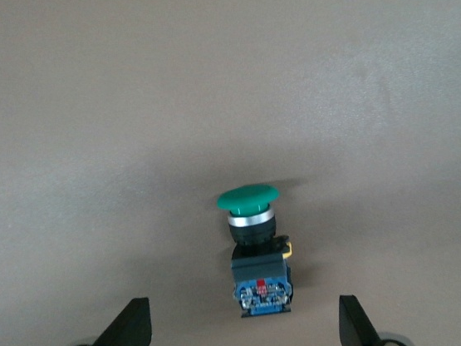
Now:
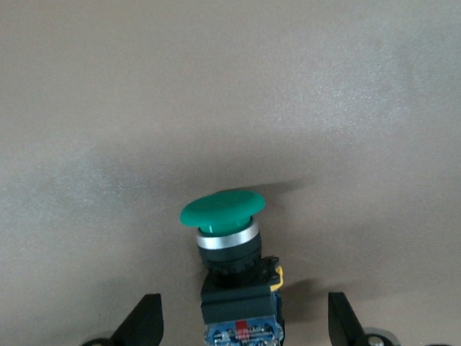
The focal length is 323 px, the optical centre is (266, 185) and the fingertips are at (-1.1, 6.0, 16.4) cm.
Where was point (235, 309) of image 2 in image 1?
[256, 271]
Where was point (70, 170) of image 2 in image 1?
[130, 169]
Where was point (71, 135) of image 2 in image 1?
[126, 142]
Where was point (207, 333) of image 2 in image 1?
[235, 289]
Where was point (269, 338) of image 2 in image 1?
[281, 293]
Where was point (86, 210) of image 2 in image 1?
[142, 199]
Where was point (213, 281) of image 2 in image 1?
[240, 250]
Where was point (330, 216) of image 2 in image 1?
[328, 205]
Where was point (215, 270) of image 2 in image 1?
[242, 242]
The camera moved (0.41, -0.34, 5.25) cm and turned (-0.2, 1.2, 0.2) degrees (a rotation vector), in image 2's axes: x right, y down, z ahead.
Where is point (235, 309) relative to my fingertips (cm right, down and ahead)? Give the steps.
In image 1: (256, 271)
Lens distortion: small
Without the rotation = (256, 271) rotated by (0.2, -1.2, -0.2) degrees = (250, 270)
Disparity in y = 270 - 309 = -39 px
Pixels from centre = 270 - 185 = 85 px
Depth = (focal length * move down - pixels from centre * move ahead) / disparity = (323 * (-0.34) - 85 * 5.25) / (-39) = (-109.82 - 446.25) / (-39) = -556.07 / (-39) = 14.3 cm
Right of the camera = (x - centre x) * depth / focal length = (235 - 266) * 14.3 / 323 = -1.4 cm
Down from the camera = (y - centre y) * depth / focal length = (309 - 185) * 14.3 / 323 = 5.5 cm
From the fingertips = (right, down, depth) - fingertips = (-1.4, 5.5, 14.3) - (-1.1, 6.0, 16.4) = (-0.3, -0.5, -2.1) cm
Between the fingers? yes
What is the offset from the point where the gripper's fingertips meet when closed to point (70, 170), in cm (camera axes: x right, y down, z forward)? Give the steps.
In image 1: (130, 169)
Lens distortion: small
Without the rotation = (130, 169) rotated by (0.2, -1.2, -0.2) degrees = (122, 168)
Disparity in x = 122 - 70 = 52 px
Pixels from centre = 122 - 266 = -144 px
Depth = (focal length * move right - pixels from centre * move ahead) / disparity = (323 * 0.41 - (-144) * 5.25) / 52 = (132.43 - (-756)) / 52 = 888.43 / 52 = 17.1 cm
Right of the camera = (x - centre x) * depth / focal length = (70 - 266) * 17.1 / 323 = -10.4 cm
Down from the camera = (y - centre y) * depth / focal length = (170 - 185) * 17.1 / 323 = -0.8 cm
From the fingertips = (right, down, depth) - fingertips = (-10.4, -0.8, 17.1) - (-1.1, 6.0, 16.4) = (-9.3, -6.8, 0.7) cm
Between the fingers? no
